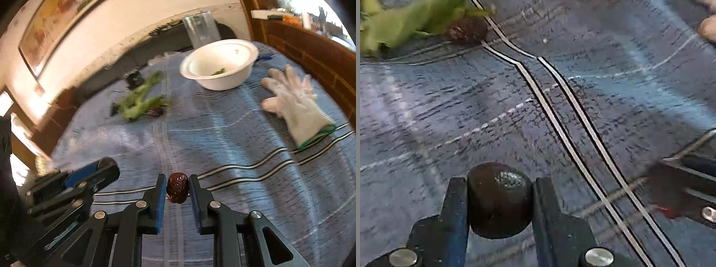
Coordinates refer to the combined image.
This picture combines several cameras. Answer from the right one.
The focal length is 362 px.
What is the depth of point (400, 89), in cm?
20.2
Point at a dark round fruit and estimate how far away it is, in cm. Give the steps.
Location: (500, 201)
Edge pixels: (498, 162), (502, 238)
Size in pixels = √((502 − 498)² + (238 − 162)²) = 76 px
Physical size ≈ 2.6 cm
Depth = focal length × physical size ÷ size in pixels = 362 × 2.6 ÷ 76 = 12.4 cm
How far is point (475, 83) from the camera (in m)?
0.20
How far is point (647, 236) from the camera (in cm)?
16.0
